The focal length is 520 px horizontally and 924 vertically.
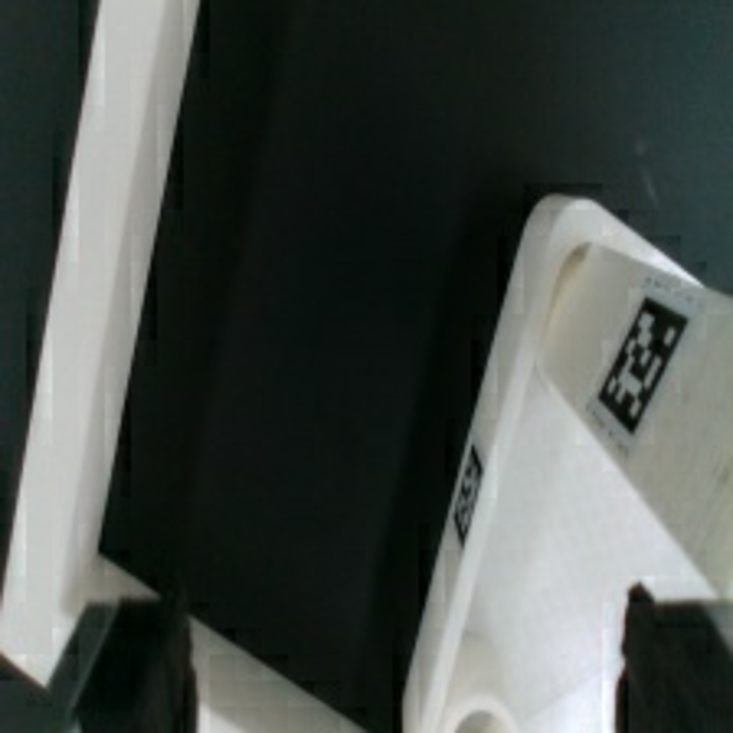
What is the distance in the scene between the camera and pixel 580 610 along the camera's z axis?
22.5cm

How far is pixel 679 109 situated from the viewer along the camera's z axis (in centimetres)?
20.4

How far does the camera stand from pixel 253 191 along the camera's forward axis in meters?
0.207

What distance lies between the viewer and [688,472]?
10.7cm

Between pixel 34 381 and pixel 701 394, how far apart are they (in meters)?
0.236

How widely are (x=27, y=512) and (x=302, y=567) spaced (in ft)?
0.346

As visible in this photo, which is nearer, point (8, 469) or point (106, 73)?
point (106, 73)

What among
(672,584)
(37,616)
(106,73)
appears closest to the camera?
(106,73)

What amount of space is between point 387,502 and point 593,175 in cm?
11.2

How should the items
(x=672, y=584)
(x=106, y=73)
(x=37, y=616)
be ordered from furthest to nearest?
(x=672, y=584), (x=37, y=616), (x=106, y=73)

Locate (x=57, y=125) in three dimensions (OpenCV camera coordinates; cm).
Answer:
(-12.4, -5.2, 20.4)

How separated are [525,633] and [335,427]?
97 millimetres

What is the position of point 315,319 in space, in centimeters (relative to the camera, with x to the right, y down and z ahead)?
(-2.3, -1.0, 21.3)

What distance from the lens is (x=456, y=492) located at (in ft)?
0.714

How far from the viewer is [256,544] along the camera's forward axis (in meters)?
0.224

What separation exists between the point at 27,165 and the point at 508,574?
219 mm

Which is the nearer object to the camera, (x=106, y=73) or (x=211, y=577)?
(x=106, y=73)

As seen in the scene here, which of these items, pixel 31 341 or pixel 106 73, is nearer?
pixel 106 73

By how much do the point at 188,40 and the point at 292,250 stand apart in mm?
59

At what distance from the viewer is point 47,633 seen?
198 millimetres

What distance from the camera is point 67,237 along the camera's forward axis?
0.604ft

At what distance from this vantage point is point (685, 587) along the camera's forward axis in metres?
0.225

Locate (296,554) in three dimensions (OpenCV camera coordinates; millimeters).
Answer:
(-33, 48, 225)
